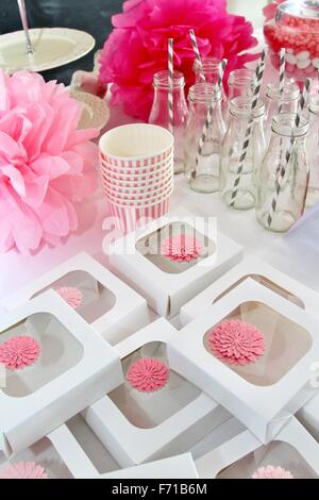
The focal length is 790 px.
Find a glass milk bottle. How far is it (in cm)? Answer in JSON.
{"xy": [290, 179], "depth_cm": 92.5}
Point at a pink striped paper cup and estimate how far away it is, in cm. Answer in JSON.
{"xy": [136, 148], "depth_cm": 93.9}
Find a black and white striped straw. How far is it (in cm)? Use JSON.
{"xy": [249, 125], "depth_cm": 93.1}
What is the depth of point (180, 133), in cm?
102.8
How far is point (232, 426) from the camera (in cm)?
74.1
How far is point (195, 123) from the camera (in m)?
0.986
